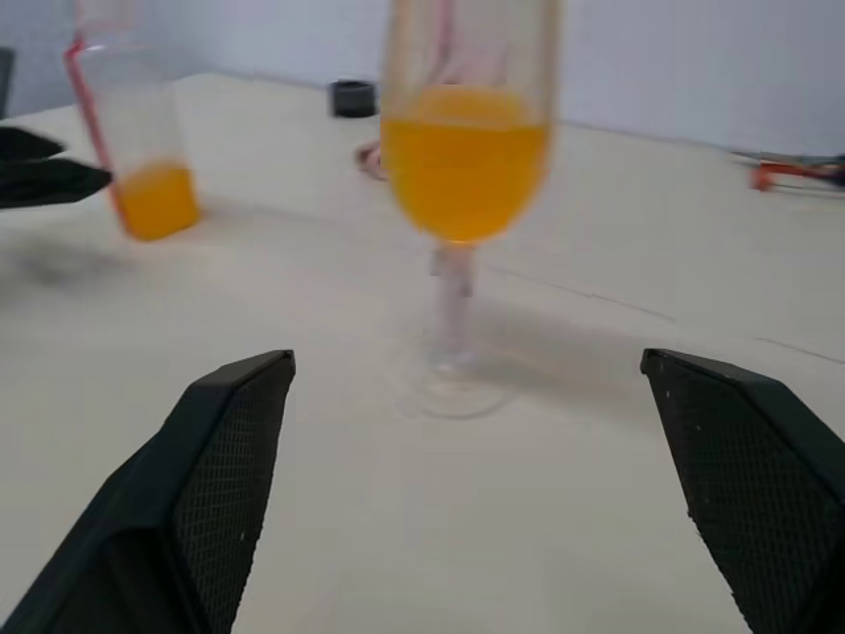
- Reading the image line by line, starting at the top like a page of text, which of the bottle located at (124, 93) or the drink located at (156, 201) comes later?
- the drink
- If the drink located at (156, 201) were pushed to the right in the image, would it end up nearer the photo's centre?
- yes
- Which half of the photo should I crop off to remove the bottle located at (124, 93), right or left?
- left
